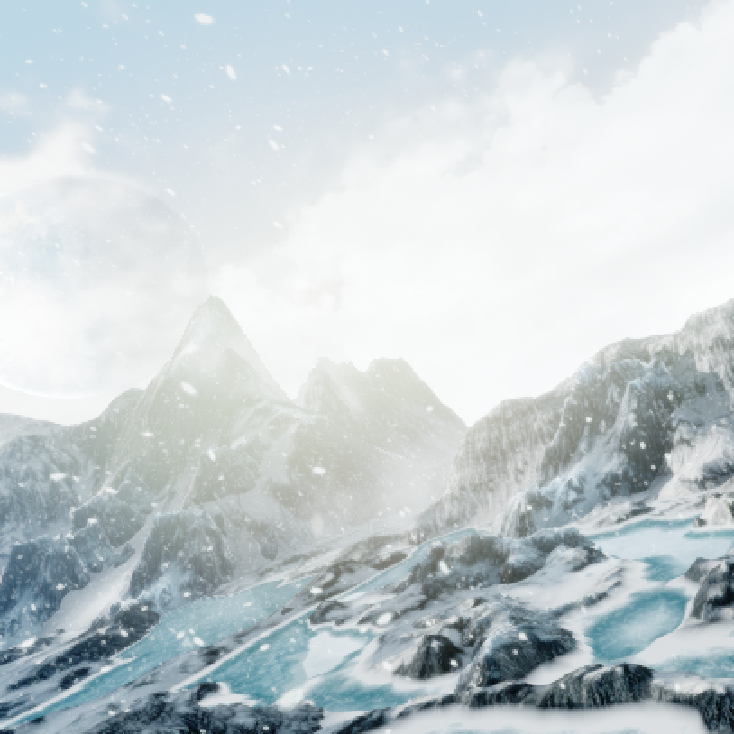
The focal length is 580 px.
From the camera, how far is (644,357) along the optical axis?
1086 inches

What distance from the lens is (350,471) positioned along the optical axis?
172ft

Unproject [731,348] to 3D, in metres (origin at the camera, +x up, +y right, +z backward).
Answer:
(0.72, 14.49, -22.34)

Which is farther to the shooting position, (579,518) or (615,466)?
(615,466)

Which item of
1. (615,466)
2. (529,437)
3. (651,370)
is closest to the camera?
(615,466)

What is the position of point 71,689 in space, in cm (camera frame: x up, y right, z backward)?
(-1144, -1055, -2294)

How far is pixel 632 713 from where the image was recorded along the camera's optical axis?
7408 millimetres

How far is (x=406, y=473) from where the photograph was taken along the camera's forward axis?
184ft

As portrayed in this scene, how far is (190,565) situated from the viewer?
42.0 m

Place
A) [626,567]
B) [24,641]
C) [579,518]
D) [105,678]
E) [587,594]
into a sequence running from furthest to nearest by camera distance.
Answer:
[24,641], [105,678], [579,518], [626,567], [587,594]

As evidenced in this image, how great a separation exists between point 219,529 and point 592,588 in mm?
37606

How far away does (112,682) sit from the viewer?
2263 cm

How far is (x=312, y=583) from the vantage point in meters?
24.3

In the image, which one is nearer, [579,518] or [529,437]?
[579,518]

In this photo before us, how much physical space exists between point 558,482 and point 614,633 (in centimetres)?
1262

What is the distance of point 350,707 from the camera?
38.2ft

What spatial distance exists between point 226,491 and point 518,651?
44.7 meters

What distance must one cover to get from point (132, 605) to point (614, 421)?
28.9 meters

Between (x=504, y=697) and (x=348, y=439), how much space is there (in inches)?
1897

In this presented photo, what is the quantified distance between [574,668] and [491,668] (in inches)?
48.8

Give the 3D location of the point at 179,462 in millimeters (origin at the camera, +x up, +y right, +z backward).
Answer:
(-9920, -19879, -64523)

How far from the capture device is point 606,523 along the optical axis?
701 inches
